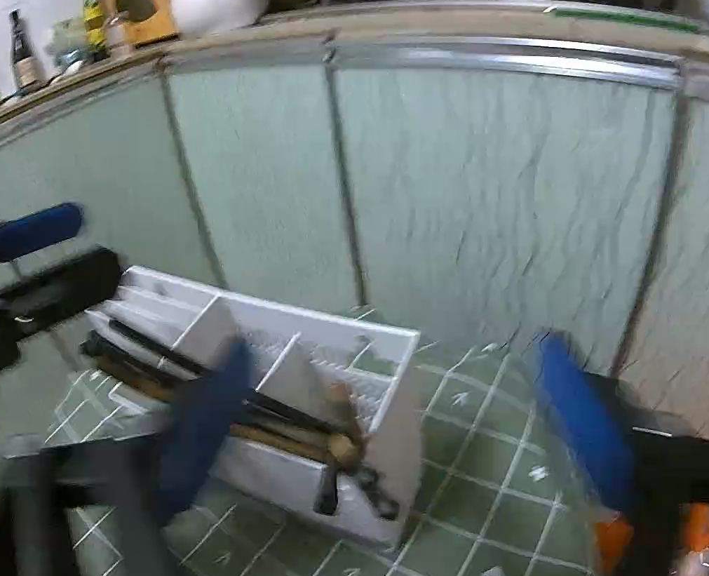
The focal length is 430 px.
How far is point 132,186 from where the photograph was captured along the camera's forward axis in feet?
2.624

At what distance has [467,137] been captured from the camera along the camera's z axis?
486 millimetres

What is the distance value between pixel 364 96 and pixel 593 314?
430 mm

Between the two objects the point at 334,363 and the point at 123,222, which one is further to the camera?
the point at 123,222

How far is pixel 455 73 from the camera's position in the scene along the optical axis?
445 millimetres

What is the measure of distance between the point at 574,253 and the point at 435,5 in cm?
37.0

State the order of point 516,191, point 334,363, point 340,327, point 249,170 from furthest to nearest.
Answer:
point 249,170
point 516,191
point 334,363
point 340,327

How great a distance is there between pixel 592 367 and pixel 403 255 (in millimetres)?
342

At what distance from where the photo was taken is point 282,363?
263mm

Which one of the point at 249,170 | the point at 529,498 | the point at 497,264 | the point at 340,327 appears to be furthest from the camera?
the point at 249,170

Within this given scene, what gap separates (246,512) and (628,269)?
0.494 meters

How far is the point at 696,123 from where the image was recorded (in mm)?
302

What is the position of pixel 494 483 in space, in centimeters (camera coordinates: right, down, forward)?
(11.5, 17.1, 32.9)

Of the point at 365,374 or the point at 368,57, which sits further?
the point at 368,57

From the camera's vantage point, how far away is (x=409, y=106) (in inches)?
19.92

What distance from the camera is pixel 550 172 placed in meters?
0.449

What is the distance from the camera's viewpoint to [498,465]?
34.3 centimetres

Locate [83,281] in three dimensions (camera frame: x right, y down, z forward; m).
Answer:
(-0.087, 0.001, 0.118)

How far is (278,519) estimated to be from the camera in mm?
328

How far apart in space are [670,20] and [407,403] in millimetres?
494

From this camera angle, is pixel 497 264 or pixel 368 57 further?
pixel 497 264

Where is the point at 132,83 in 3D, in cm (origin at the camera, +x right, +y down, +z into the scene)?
(-45.7, -38.9, 71.2)

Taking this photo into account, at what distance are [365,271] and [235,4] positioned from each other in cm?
52.7
